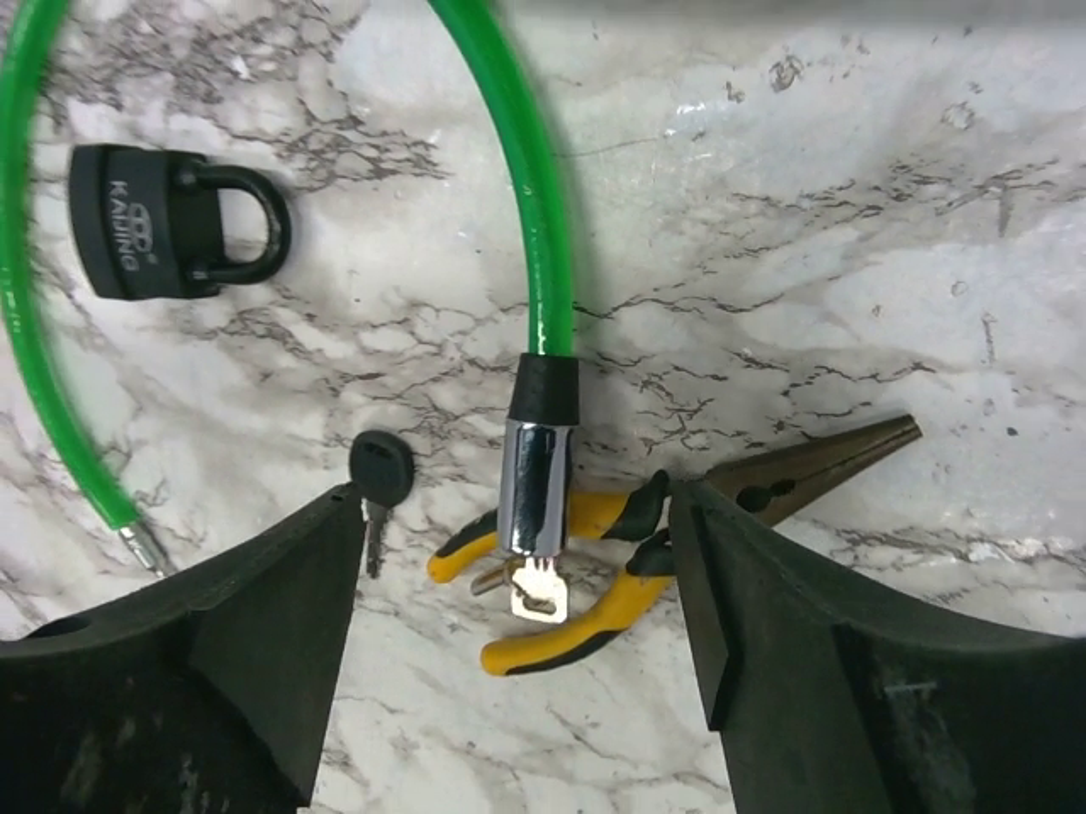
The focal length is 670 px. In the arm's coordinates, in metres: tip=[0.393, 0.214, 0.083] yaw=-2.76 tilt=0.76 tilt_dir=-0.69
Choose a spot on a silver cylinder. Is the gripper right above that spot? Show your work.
Silver cylinder: at (537, 462)
Spot straight below the gripper: (618, 430)
Offset right in the picture ≈ -0.014 m
Offset up in the picture ≈ -0.003 m
Picture right, in the arm's axes = (cos(yaw), sin(yaw)) = (cos(-2.76), sin(-2.76)) = (-0.928, -0.372)
Picture up, in the arm's axes = (-sin(yaw), cos(yaw)) = (0.372, -0.928)
Move = offset right · picture right + offset up · picture up = -0.014 · (-0.928, -0.372) + (-0.003) · (0.372, -0.928) = (0.012, 0.008) m
Goal = tip + move = (0.393, 0.214) + (0.012, 0.008) = (0.405, 0.222) m
Distance to move = √(0.012² + 0.008²) = 0.014 m
Lined up (within 0.02 m)? 0.014 < 0.02, so yes
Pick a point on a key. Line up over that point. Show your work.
Key: at (382, 462)
Spot straight below the gripper: (618, 430)
Offset right in the picture ≈ -0.089 m
Offset up in the picture ≈ -0.018 m
Picture right, in the arm's axes = (cos(yaw), sin(yaw)) = (cos(-2.76), sin(-2.76)) = (-0.928, -0.372)
Picture up, in the arm's axes = (-sin(yaw), cos(yaw)) = (0.372, -0.928)
Move = offset right · picture right + offset up · picture up = -0.089 · (-0.928, -0.372) + (-0.018) · (0.372, -0.928) = (0.076, 0.050) m
Goal = tip + move = (0.393, 0.214) + (0.076, 0.050) = (0.469, 0.264) m
Distance to move = √(0.076² + 0.050²) = 0.091 m
Lined up to begin with (within 0.02 m)? 0.091 ≥ 0.02, so no
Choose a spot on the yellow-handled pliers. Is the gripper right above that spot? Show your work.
Yellow-handled pliers: at (771, 484)
Spot straight below the gripper: (618, 430)
Offset right in the picture ≈ 0.047 m
Offset up in the picture ≈ -0.008 m
Picture right, in the arm's axes = (cos(yaw), sin(yaw)) = (cos(-2.76), sin(-2.76)) = (-0.928, -0.372)
Picture up, in the arm's axes = (-sin(yaw), cos(yaw)) = (0.372, -0.928)
Move = offset right · picture right + offset up · picture up = 0.047 · (-0.928, -0.372) + (-0.008) · (0.372, -0.928) = (-0.047, -0.010) m
Goal = tip + move = (0.393, 0.214) + (-0.047, -0.010) = (0.346, 0.204) m
Distance to move = √((-0.047)² + (-0.010)²) = 0.048 m
Lined up (within 0.02 m)? 0.048 ≥ 0.02, so no
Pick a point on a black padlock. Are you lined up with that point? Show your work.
Black padlock: at (145, 211)
Spot straight below the gripper: (618, 430)
Offset right in the picture ≈ -0.166 m
Offset up in the picture ≈ 0.072 m
Picture right, in the arm's axes = (cos(yaw), sin(yaw)) = (cos(-2.76), sin(-2.76)) = (-0.928, -0.372)
Picture up, in the arm's axes = (-sin(yaw), cos(yaw)) = (0.372, -0.928)
Move = offset right · picture right + offset up · picture up = -0.166 · (-0.928, -0.372) + 0.072 · (0.372, -0.928) = (0.181, -0.005) m
Goal = tip + move = (0.393, 0.214) + (0.181, -0.005) = (0.574, 0.209) m
Distance to move = √(0.181² + (-0.005)²) = 0.181 m
Lined up (within 0.02 m)? 0.181 ≥ 0.02, so no
